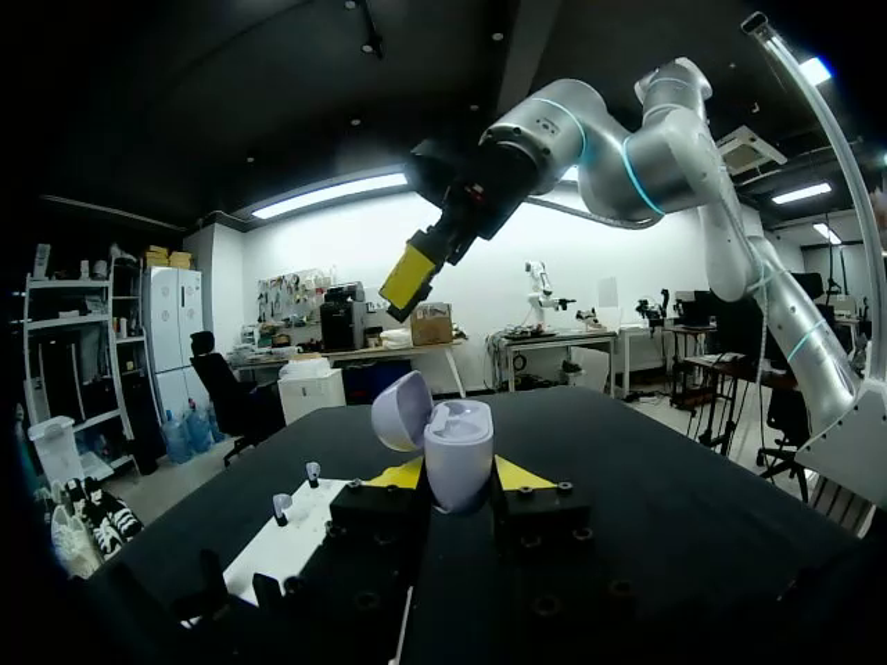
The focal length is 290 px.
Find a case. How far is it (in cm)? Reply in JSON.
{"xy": [456, 453], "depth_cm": 9.5}
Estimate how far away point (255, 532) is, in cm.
19.4
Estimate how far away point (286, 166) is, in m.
2.480
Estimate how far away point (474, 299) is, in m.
3.089
